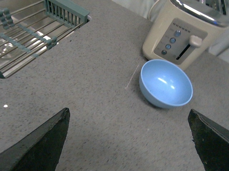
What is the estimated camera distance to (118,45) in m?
0.455

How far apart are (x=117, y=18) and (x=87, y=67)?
29.3 cm

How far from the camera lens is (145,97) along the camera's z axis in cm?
36.0

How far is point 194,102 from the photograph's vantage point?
15.59 inches

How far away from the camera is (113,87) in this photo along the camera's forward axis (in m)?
0.354

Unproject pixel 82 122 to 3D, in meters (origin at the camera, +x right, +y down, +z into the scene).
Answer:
(-0.063, 0.069, 0.284)

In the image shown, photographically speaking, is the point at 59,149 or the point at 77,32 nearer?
the point at 59,149

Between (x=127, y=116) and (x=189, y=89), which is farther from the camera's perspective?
(x=189, y=89)

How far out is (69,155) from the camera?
0.805 feet

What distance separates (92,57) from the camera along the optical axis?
0.396 m

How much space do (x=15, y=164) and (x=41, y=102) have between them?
0.839ft

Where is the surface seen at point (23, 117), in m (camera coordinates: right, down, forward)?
(-0.168, 0.056, 0.263)

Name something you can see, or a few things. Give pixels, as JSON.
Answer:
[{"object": "slatted drying rack", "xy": [43, 25]}]

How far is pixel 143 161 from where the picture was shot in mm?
270

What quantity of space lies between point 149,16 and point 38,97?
20.76 inches

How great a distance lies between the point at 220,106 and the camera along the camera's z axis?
41.1 centimetres

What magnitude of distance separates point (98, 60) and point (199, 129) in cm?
33.8
